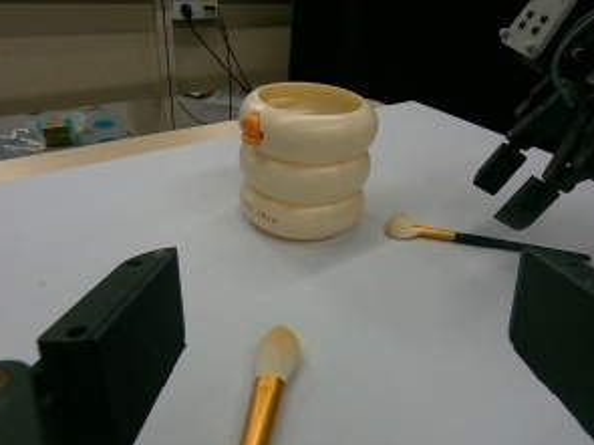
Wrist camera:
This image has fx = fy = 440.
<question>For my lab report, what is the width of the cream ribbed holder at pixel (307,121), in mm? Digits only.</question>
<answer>96</answer>
